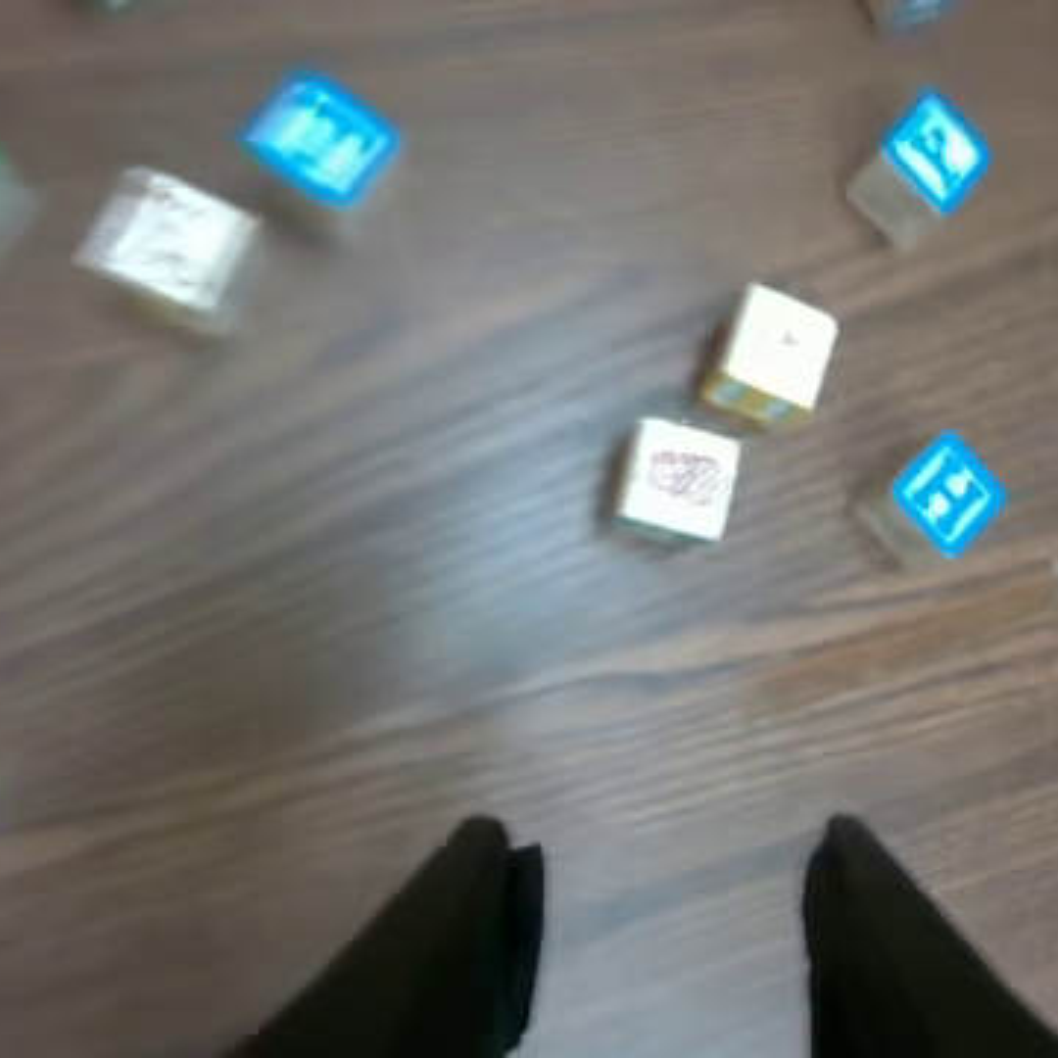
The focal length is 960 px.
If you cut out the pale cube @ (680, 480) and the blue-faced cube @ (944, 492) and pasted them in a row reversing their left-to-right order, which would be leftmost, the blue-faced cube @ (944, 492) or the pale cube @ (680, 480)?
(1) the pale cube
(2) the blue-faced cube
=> 2
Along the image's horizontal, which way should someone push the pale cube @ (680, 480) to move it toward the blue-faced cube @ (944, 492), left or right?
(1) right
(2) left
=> 1
